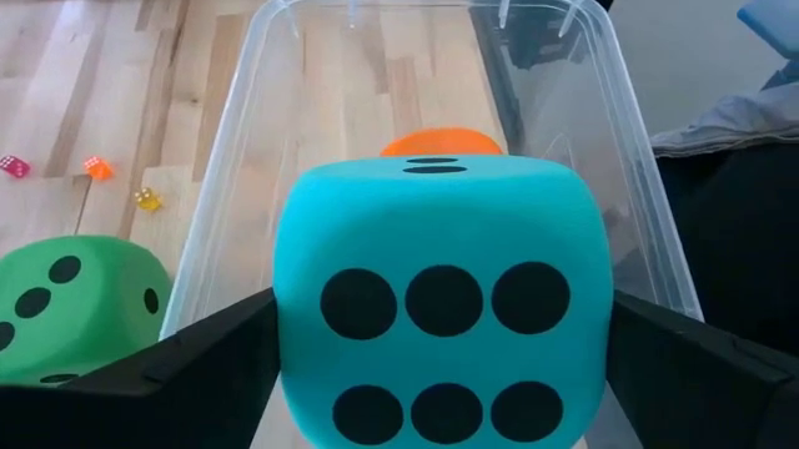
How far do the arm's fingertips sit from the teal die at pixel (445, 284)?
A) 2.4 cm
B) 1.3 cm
A
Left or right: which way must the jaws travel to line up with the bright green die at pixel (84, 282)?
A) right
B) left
B
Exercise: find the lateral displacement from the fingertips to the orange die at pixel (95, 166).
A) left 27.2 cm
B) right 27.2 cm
A
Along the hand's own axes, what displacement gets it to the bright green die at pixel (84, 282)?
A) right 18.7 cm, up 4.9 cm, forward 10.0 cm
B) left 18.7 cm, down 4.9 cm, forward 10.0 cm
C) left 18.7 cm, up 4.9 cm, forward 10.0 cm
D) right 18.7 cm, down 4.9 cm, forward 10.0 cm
B
